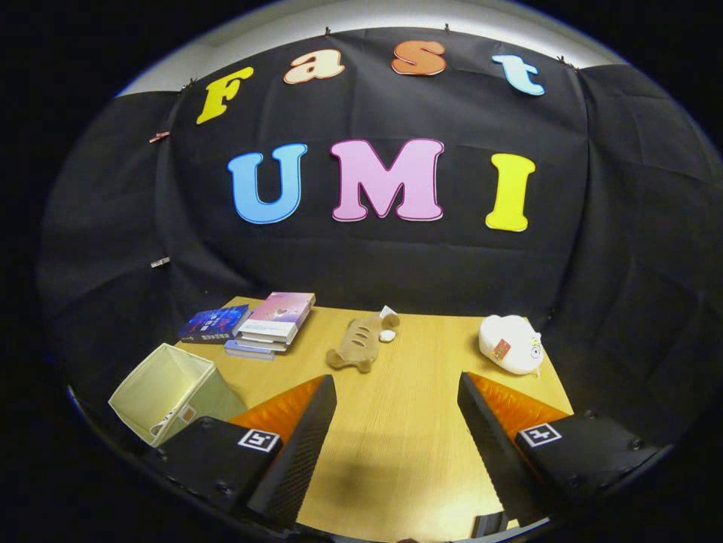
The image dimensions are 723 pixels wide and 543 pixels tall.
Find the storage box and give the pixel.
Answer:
(169, 392)

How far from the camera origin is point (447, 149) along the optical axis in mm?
687

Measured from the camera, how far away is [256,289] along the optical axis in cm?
111.1

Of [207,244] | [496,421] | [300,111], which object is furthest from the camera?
[207,244]

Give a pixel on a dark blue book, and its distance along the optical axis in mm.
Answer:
(215,324), 696 mm

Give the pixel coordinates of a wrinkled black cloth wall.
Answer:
[626,225]

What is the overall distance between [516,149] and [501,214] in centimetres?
28.6

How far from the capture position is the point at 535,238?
0.734 metres

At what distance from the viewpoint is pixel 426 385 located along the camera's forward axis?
1.587ft

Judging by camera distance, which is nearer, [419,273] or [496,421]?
[496,421]

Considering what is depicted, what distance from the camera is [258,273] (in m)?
1.028

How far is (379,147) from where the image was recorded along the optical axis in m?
0.730

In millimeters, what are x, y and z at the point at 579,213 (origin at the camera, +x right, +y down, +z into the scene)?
(822, -275, 651)

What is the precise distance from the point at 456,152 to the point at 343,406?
2.902ft

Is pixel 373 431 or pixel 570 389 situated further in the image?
pixel 570 389

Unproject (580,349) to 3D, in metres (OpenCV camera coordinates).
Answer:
(0.862, 0.358, 0.651)

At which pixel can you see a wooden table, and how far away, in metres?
[399,452], 0.321 metres

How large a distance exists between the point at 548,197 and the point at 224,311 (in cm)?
126.5

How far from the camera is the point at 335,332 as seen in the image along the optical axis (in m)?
0.748

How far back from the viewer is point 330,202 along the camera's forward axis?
836 mm

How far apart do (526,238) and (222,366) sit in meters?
1.102

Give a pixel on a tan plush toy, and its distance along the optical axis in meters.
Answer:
[361,343], 0.590 meters
